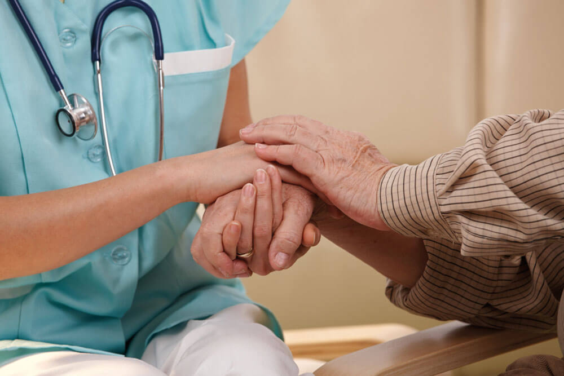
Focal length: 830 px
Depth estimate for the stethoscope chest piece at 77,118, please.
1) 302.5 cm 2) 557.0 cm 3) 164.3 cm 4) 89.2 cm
4
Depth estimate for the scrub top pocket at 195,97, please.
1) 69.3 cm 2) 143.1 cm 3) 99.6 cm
3
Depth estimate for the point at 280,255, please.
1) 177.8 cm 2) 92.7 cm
2
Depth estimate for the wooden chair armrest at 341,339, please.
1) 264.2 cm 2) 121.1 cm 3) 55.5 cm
2
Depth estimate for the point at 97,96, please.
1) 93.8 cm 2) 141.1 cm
1
